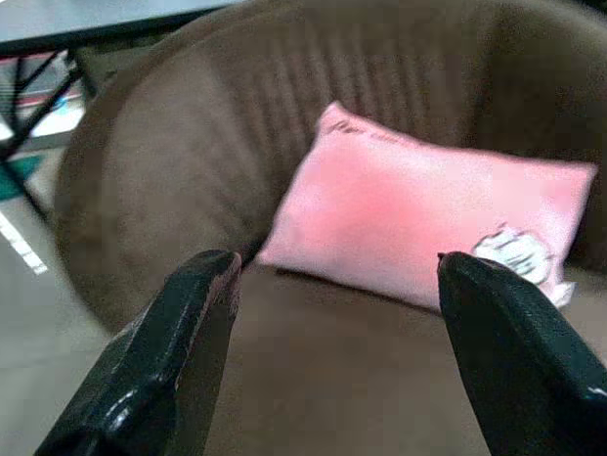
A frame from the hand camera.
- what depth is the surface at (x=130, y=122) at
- 52.3cm
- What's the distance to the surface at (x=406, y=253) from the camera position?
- 52.0cm
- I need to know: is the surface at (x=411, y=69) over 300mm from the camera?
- Yes
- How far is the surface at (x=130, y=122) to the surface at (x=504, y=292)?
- 54.2cm
